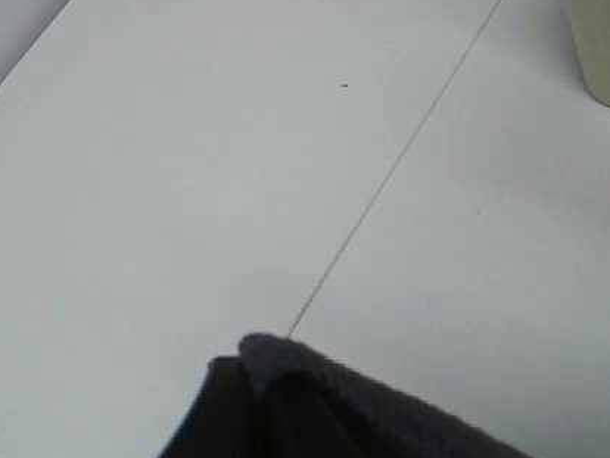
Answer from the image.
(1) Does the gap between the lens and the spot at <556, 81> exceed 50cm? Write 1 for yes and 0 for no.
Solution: 1
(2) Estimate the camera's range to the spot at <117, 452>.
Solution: Somewhere near 59.1cm.
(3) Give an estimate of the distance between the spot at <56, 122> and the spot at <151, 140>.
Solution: Approximately 16.1cm.
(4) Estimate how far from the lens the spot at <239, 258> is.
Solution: Around 64.6cm.
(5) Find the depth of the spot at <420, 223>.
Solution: 59.4cm or so.
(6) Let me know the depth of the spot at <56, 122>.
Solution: 86.0cm.
